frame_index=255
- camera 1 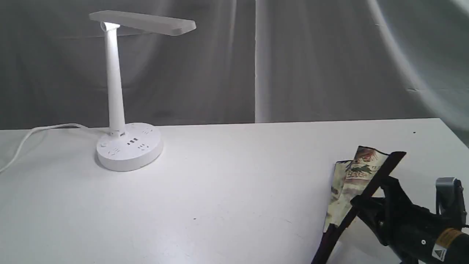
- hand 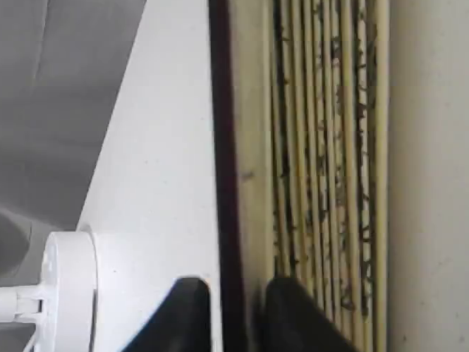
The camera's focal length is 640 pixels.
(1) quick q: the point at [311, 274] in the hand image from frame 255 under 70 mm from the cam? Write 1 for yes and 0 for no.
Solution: 0
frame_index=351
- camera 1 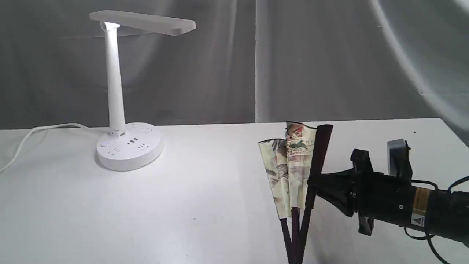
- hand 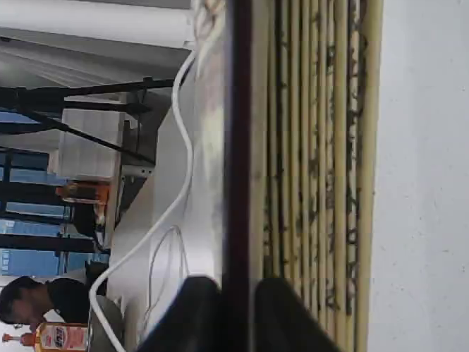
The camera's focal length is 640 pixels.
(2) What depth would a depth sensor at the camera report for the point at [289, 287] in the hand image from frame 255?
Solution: 110 mm.
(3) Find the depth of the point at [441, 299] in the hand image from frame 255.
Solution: 137 mm.
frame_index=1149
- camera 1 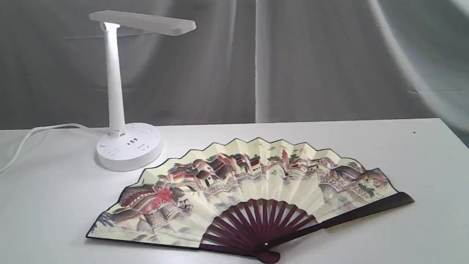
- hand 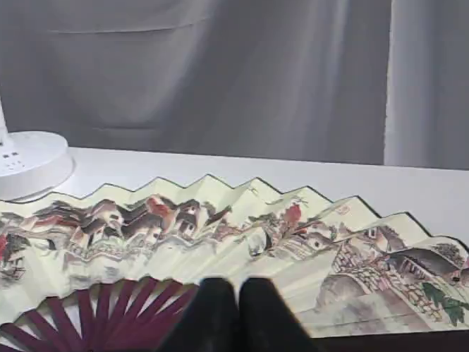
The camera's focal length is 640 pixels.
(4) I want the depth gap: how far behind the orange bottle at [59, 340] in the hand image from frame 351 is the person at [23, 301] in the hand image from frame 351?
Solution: 1266 mm.
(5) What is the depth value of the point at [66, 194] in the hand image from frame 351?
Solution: 3210 mm.
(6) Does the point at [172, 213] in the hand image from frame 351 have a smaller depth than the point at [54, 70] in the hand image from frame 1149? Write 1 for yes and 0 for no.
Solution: 1
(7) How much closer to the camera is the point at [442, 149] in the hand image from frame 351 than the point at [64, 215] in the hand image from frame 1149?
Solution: 408 mm.
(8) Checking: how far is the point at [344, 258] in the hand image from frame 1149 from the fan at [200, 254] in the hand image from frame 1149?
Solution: 124 mm.
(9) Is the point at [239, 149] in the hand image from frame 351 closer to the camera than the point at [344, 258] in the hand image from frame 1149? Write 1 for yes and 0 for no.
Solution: 1
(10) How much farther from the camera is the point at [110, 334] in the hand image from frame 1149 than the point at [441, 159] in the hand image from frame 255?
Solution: 325 mm.
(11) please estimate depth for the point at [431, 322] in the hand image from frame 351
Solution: 238 mm.
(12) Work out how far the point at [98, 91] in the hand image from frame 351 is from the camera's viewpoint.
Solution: 2438 mm.
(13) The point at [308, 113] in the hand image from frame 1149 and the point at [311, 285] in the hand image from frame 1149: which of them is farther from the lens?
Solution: The point at [308, 113] in the hand image from frame 1149.
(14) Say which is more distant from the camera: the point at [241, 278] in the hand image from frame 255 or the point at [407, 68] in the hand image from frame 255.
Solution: The point at [407, 68] in the hand image from frame 255.
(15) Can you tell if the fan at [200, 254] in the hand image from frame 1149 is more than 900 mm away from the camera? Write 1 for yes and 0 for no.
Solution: 0
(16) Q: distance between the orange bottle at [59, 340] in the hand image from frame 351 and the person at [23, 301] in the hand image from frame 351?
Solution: 1375 mm.
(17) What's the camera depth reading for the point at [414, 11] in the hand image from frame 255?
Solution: 149 mm.
